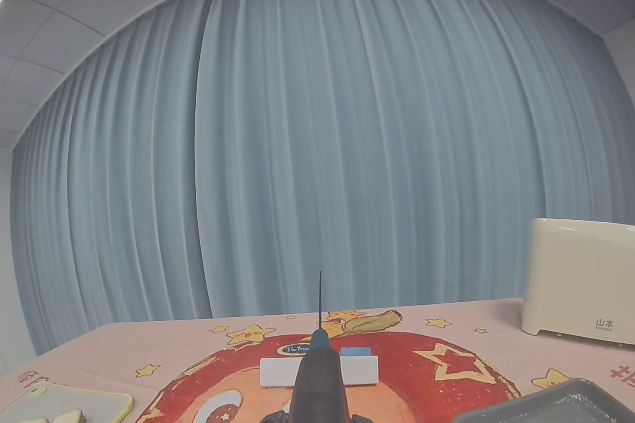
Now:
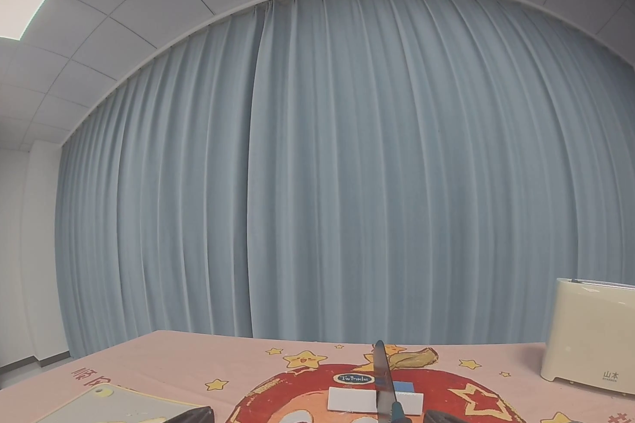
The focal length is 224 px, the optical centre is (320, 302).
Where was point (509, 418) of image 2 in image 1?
[491, 380]
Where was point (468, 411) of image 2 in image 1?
[439, 375]
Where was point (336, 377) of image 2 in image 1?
[281, 350]
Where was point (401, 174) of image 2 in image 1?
[356, 136]
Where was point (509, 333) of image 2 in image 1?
[480, 295]
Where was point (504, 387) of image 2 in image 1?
[481, 345]
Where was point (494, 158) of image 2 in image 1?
[455, 118]
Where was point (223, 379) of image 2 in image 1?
[156, 364]
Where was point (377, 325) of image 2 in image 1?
[342, 296]
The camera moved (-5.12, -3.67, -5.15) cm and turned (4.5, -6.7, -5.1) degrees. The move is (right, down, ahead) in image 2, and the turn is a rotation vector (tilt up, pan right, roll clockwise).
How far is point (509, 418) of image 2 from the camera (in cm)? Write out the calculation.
Same point in image 1: (491, 380)
Lens distortion: too large to triangulate
Depth by eye ≈ 20.1 cm
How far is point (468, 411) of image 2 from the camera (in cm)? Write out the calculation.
Same point in image 1: (439, 375)
Lens distortion: too large to triangulate
Depth by eye ≈ 23.0 cm
